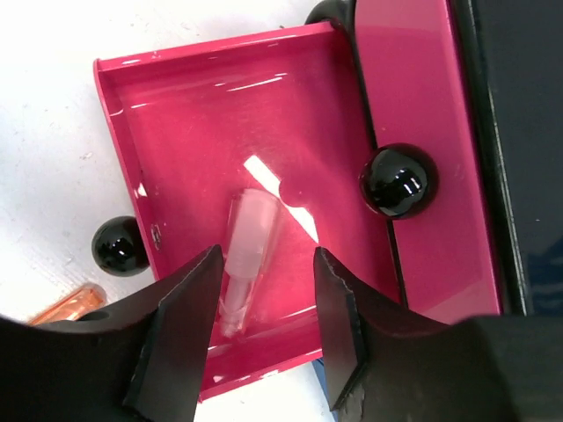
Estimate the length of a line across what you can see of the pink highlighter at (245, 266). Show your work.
Real span ≈ 8.5 cm
Opposite edges: (232, 336), (260, 190)
Span in the image = √((260 − 232)² + (336 − 190)²) = 149 px
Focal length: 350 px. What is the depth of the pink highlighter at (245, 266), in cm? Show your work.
Depth = focal length × real span ÷ span in the image = 350 × 8.5 ÷ 149 = 20.0 cm
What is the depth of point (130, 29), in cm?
23.8
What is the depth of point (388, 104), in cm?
14.8
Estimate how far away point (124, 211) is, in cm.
23.9
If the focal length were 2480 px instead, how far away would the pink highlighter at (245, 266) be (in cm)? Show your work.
Depth = focal length × real span ÷ span in the image = 2480 × 8.5 ÷ 149 = 141.5 cm
